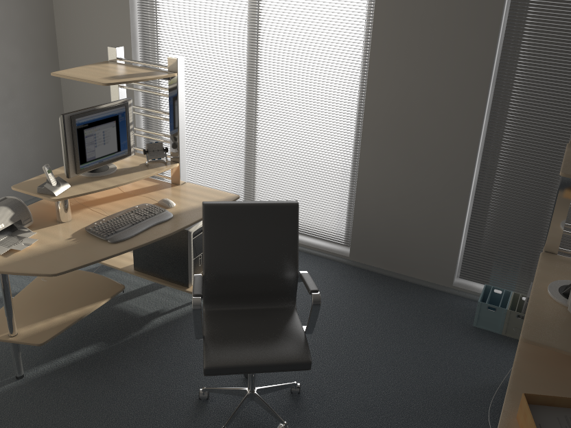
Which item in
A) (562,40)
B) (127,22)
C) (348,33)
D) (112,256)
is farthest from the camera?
(127,22)

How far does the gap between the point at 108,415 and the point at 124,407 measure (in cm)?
9

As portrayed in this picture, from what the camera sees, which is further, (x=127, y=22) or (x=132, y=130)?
(x=127, y=22)

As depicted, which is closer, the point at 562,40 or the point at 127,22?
the point at 562,40

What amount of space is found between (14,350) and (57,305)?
1.10 feet

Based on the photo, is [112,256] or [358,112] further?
[358,112]

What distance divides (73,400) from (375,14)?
2889 mm

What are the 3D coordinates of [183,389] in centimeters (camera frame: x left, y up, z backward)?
(55, -95, -335)

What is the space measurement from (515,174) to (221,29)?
2.36 m

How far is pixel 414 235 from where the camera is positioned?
171 inches

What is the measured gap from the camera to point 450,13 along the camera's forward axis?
3.67 meters

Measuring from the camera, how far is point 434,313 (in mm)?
4101

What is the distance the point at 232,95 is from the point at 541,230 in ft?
7.99

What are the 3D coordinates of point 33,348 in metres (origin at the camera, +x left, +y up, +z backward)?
(1.45, -0.78, -3.61)

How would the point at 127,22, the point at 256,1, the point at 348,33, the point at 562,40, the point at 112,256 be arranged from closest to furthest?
the point at 112,256
the point at 562,40
the point at 348,33
the point at 256,1
the point at 127,22

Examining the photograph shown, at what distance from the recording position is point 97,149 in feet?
11.9

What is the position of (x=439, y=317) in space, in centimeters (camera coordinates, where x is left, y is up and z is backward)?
(-103, -69, -407)

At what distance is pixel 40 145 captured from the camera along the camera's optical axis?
5.34m

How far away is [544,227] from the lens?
156 inches

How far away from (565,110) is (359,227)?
1.63 meters

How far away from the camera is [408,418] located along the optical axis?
10.5 feet

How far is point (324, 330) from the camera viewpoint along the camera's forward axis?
3.89 meters

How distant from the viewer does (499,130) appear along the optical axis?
386cm
